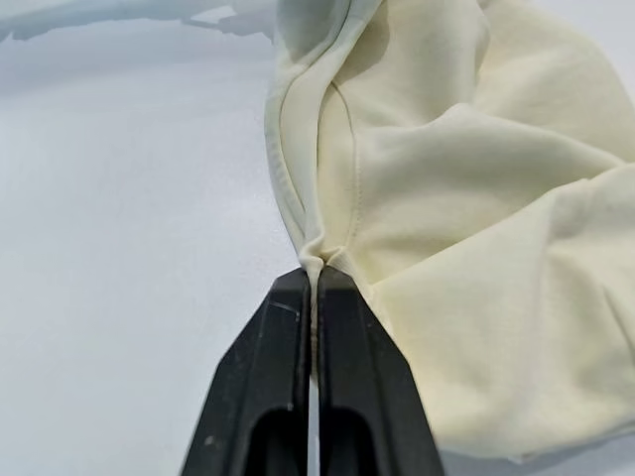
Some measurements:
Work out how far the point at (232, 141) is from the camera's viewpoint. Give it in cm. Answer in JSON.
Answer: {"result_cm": 14.2}
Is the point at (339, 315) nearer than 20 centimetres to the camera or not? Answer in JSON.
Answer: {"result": true}
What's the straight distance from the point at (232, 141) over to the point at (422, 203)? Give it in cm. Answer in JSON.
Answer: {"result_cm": 9.1}
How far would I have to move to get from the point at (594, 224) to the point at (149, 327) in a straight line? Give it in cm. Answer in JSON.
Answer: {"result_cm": 15.4}
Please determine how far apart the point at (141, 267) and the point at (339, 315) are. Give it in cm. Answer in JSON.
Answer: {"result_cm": 8.8}
